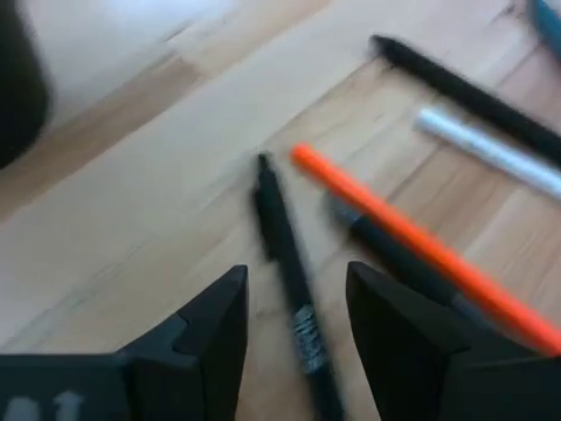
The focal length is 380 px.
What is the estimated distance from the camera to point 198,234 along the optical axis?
14.1cm

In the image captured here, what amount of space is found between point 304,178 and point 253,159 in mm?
23

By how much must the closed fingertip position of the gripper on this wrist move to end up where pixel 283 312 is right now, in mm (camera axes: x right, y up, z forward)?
(-3, -15, 19)

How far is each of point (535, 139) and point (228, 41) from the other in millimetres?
148

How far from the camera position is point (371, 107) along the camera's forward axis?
17.5cm

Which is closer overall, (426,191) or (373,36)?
(426,191)

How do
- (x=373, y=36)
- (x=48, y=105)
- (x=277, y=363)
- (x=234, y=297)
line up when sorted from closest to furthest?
(x=234, y=297), (x=277, y=363), (x=48, y=105), (x=373, y=36)

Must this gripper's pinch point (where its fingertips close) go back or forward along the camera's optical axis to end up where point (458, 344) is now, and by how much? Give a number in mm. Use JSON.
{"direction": "back", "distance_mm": 48}

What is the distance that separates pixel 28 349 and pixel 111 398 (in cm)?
11.1

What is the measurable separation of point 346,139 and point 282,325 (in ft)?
0.28

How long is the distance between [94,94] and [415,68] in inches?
5.98

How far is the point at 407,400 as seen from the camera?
0.07 metres

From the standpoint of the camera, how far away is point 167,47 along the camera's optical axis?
191 millimetres

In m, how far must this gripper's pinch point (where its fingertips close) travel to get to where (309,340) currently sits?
0.03

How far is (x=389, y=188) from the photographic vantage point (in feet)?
0.51

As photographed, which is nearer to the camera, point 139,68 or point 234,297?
point 234,297

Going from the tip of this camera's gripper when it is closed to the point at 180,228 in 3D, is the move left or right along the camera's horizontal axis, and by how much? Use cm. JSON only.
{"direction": "left", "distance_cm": 4.2}

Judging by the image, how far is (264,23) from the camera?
202mm

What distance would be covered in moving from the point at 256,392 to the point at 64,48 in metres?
0.19

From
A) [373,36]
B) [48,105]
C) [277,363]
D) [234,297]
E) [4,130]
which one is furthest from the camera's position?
[373,36]

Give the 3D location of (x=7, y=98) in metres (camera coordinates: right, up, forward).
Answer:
(-0.104, 0.043, 0.138)

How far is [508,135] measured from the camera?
16.8cm

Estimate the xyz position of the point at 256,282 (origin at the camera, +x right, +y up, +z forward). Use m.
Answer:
(-0.009, -0.025, 0.133)

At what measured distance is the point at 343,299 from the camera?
0.13 meters

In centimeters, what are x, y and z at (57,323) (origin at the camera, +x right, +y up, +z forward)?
(-7.6, -3.8, 12.4)

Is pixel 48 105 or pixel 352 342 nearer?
pixel 352 342

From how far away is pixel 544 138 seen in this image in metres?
0.16
